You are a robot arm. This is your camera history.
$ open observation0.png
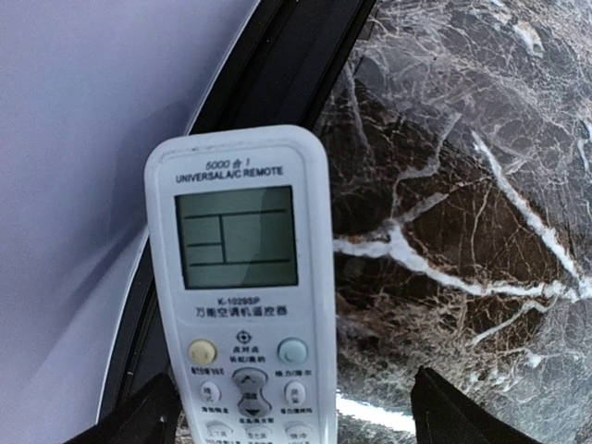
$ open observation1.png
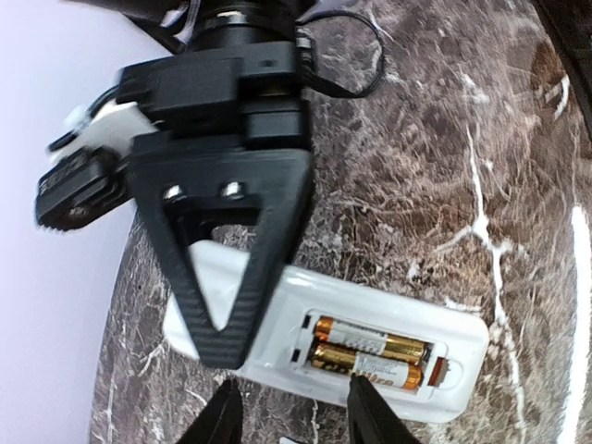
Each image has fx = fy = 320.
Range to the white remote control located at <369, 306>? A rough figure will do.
roughly 11cm
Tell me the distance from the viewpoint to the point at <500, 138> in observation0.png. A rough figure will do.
roughly 9cm
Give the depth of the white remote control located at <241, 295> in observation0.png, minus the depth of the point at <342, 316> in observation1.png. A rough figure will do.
-3cm
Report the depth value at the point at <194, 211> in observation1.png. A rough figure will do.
roughly 12cm
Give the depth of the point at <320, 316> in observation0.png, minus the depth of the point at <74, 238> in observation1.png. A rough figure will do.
-44cm
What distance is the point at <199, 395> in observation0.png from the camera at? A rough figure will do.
roughly 8cm
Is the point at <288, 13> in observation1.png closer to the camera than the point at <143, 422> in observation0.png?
no
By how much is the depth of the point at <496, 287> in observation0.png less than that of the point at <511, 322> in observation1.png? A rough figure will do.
9cm
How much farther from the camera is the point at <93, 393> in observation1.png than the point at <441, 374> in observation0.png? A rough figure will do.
37cm
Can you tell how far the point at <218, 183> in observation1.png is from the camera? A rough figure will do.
roughly 10cm
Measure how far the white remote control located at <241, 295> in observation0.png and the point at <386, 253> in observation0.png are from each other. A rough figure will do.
roughly 5cm
